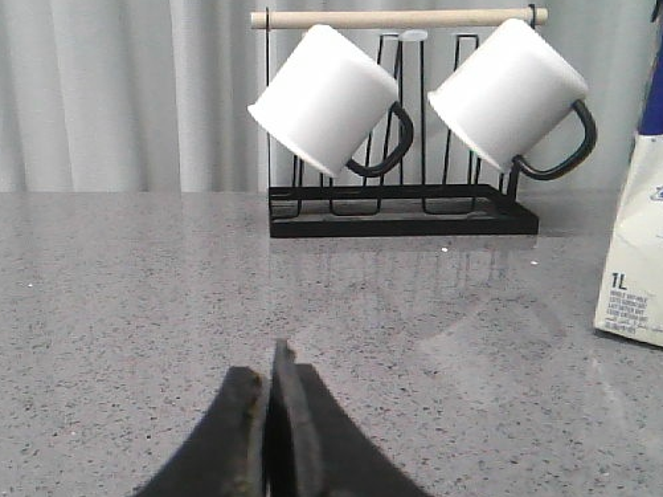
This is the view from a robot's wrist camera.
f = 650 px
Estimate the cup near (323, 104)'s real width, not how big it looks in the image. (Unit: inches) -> 3.4
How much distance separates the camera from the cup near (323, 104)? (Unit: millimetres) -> 485
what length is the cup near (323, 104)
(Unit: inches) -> 4.8
